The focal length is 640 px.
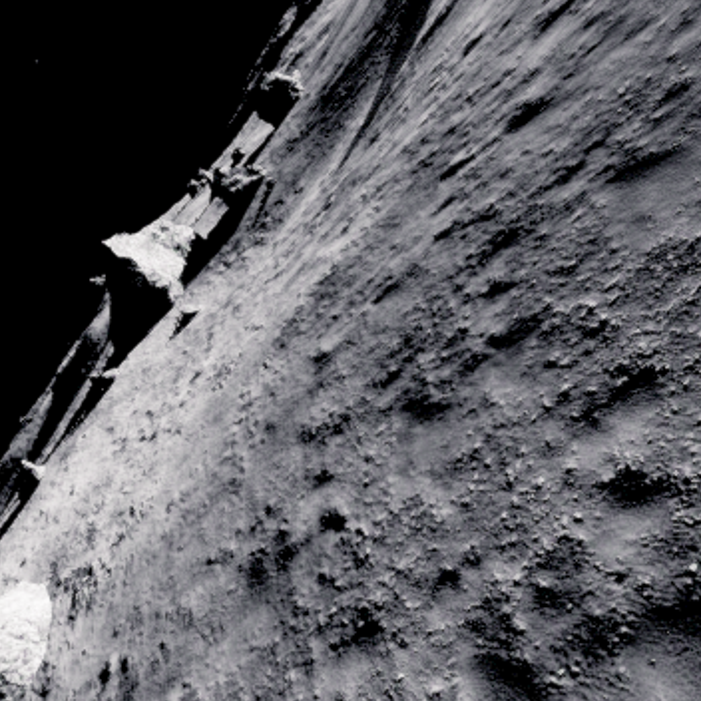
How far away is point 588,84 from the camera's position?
996cm

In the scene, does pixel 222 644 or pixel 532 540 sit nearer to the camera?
pixel 532 540

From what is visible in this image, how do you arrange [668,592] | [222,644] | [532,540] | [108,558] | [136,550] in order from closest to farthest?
1. [668,592]
2. [532,540]
3. [222,644]
4. [136,550]
5. [108,558]

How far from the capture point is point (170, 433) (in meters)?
23.4

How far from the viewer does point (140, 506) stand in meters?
19.8

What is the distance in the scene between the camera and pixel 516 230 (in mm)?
9482

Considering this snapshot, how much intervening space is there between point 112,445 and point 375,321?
24647 millimetres

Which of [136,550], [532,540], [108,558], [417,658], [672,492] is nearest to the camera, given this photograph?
[672,492]

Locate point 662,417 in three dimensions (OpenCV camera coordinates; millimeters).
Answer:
(2710, 576, 5598)

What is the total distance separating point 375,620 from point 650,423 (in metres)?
3.86

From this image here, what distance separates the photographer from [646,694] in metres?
4.55

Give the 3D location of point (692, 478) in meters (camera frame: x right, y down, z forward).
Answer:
(2.69, 1.01, 5.07)

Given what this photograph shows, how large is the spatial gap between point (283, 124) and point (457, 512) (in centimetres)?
6485

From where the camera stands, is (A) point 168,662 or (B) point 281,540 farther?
(A) point 168,662

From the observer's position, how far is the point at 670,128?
7.56 meters

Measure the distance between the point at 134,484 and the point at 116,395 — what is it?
71.9ft

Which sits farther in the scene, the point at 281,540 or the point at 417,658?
the point at 281,540

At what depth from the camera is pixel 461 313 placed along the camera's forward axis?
31.5ft

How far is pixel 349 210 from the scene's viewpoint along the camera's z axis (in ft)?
68.1

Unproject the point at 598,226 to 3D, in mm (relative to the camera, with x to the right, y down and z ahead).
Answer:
(3010, -1522, 7771)

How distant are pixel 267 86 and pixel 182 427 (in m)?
58.6

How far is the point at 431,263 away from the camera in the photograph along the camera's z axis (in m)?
11.6

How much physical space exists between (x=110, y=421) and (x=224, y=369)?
18493 mm
